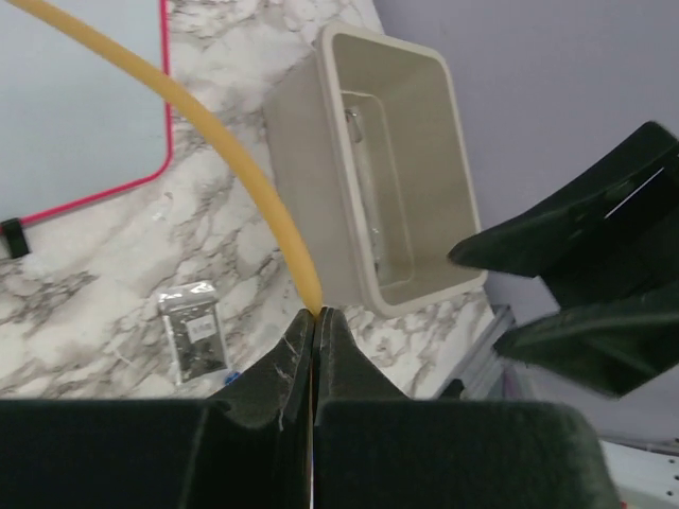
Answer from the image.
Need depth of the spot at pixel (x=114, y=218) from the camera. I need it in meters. It's about 0.418 m away.
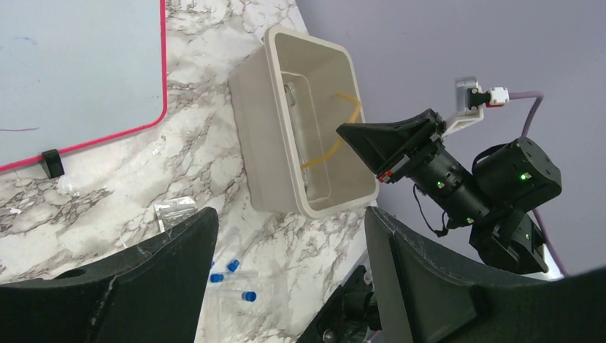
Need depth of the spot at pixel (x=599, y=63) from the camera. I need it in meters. It's about 0.516 m away.
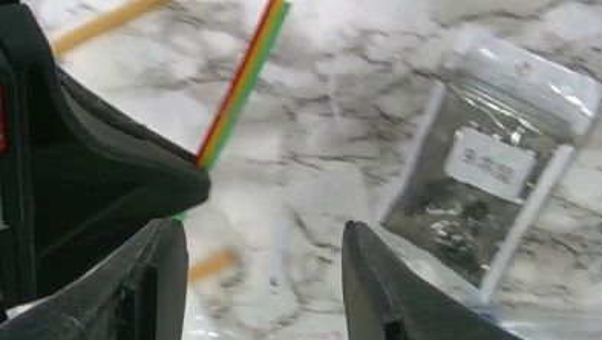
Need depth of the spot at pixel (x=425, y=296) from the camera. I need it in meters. It's about 0.098 m away.
